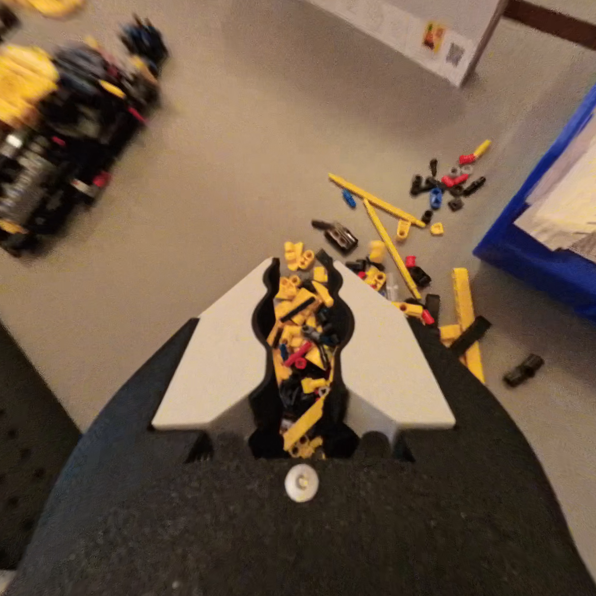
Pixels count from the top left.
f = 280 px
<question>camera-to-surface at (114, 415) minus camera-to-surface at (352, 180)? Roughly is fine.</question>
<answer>Roughly -6 in.</answer>
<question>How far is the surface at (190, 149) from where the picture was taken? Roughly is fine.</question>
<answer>Roughly 10 in.</answer>
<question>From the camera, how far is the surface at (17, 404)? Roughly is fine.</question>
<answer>Roughly 9 in.</answer>
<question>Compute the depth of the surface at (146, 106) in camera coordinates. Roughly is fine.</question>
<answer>Roughly 11 in.</answer>
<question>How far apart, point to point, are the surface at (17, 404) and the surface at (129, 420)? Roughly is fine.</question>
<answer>Roughly 10 in.</answer>
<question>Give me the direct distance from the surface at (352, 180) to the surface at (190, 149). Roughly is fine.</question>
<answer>Roughly 6 in.</answer>
